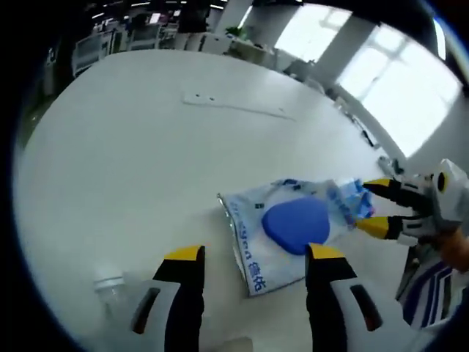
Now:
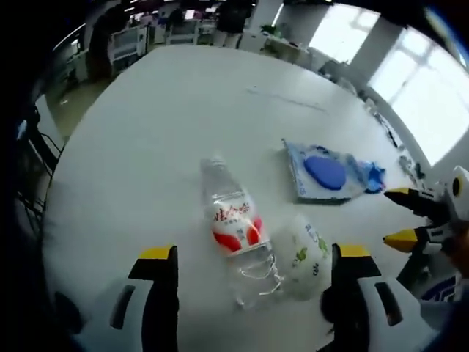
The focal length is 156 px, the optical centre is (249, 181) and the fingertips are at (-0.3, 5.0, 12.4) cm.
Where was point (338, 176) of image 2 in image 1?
[318, 225]
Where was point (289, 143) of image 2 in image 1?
[234, 196]
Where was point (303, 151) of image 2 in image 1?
[260, 201]
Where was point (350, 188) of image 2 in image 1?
[335, 239]
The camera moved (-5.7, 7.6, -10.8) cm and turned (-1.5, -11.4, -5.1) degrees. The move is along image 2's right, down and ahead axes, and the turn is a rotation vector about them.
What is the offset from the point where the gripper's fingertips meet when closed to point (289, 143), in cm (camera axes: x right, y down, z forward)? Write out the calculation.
Same point in image 1: (234, 196)
Lens distortion: small
Corrected for the turn = (234, 196) rotated by (1.5, 11.4, 5.1) degrees = (264, 192)
Parallax in y = 192 - 143 = 49 px
Pixels from centre = 192 - 181 = 11 px
Depth = (focal length * move down - pixels from centre * move ahead) / parallax = (156 * 7.6 - 11 * (-10.8)) / 49 = (1185.6 - (-118.8)) / 49 = 1304.4 / 49 = 26.6 cm
Right of the camera ~ 7.2 cm
Down from the camera ~ -6.8 cm
Offset = (right, down, depth) - fingertips = (7.2, -6.8, 26.6) - (-0.3, 5.0, 12.4) = (7.5, -11.8, 14.2) cm
Between the fingers? no
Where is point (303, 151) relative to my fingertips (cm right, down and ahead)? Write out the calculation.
Same point in image 1: (260, 201)
Lens distortion: small
Corrected for the turn = (260, 201) rotated by (1.5, 11.4, 5.1) degrees = (290, 200)
Parallax in y = 200 - 151 = 49 px
Pixels from centre = 200 - 181 = 19 px
Depth = (focal length * move down - pixels from centre * move ahead) / parallax = (156 * 7.6 - 19 * (-10.8)) / 49 = (1185.6 - (-205.2)) / 49 = 1390.8 / 49 = 28.4 cm
Right of the camera ~ 10.4 cm
Down from the camera ~ -5.8 cm
Offset = (right, down, depth) - fingertips = (10.4, -5.8, 28.4) - (-0.3, 5.0, 12.4) = (10.7, -10.8, 16.0) cm
Between the fingers? no
